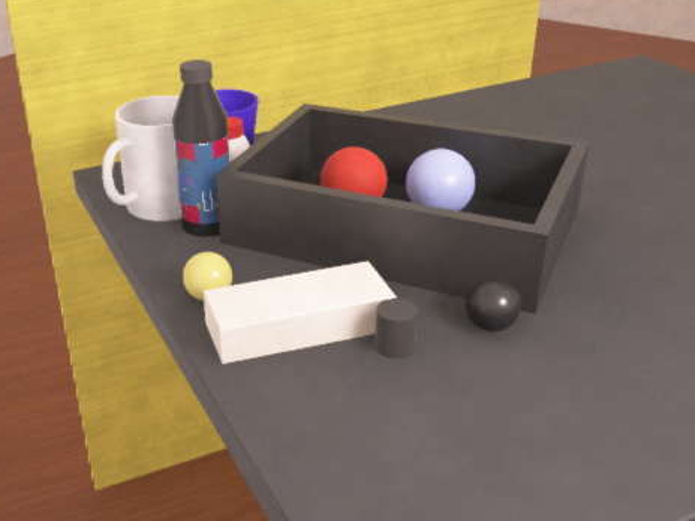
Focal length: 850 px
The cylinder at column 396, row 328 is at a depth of 66.3 cm.
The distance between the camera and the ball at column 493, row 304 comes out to 68.6 cm.
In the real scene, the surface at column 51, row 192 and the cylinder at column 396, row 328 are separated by 75.3 cm, point to point.
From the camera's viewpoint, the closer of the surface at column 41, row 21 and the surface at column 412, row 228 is the surface at column 412, row 228.
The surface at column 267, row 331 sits 66.4 cm from the camera.
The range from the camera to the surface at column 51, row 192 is 122.7 cm.
